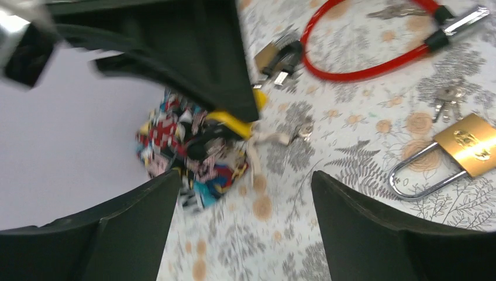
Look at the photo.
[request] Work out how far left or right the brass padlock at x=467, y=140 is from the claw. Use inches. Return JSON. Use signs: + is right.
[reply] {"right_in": 9.1}
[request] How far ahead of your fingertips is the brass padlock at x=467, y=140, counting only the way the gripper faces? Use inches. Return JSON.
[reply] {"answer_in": 3.5}
